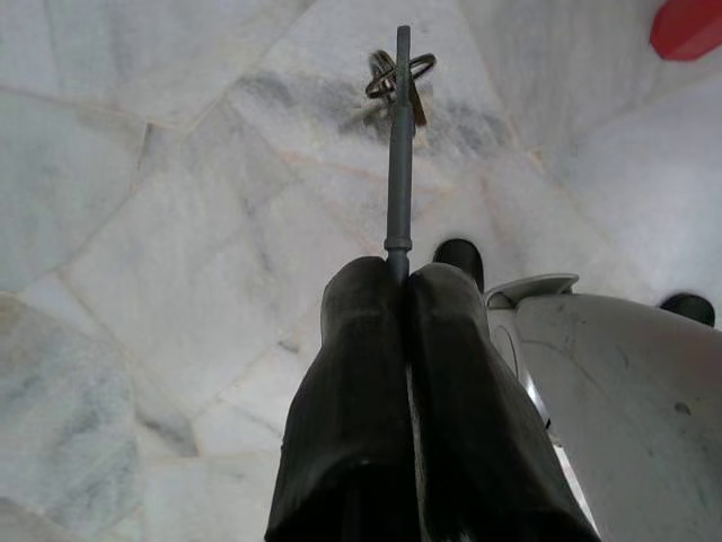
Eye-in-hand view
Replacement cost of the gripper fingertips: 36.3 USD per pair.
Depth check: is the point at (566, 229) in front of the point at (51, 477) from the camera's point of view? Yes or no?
Yes.

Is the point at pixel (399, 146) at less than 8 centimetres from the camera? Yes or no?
No.

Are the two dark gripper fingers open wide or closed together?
The two dark gripper fingers are closed together.

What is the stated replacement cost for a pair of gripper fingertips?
The stated replacement cost is 36.3 USD per pair.

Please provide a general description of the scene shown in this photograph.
The view looks down on a pale, marble-like floor made up of irregular pieces, with two dark gripper fingers extending from the bottom edge. A slender grey rod extends from between the fingers towards some metal rings near the top. A smooth white object with scuff marks is at the lower right, and part of a red object is visible in the upper right corner.

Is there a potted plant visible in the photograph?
No, there is not.

